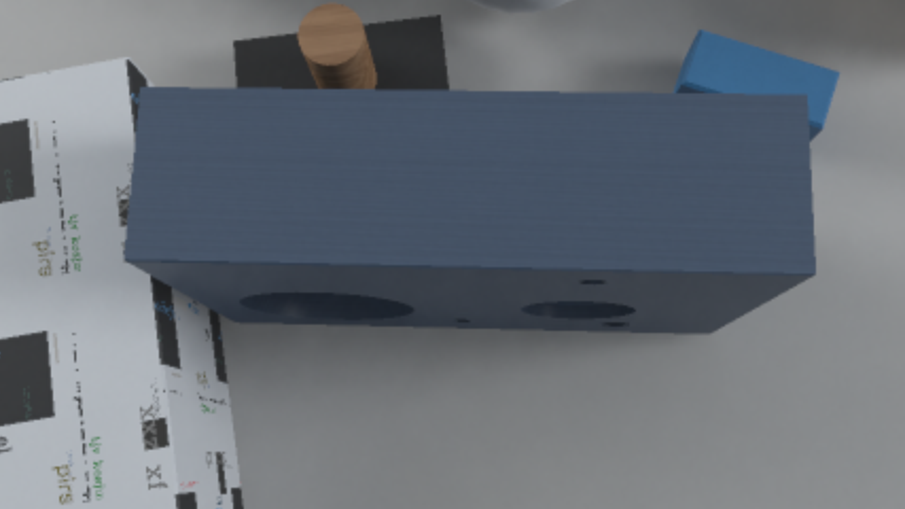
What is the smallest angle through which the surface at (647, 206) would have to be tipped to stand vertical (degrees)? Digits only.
90
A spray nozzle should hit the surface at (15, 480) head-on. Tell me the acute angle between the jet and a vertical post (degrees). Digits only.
0
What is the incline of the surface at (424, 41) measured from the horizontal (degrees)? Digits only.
0
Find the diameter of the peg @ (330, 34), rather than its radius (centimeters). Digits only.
2
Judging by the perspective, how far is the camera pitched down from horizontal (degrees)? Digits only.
78
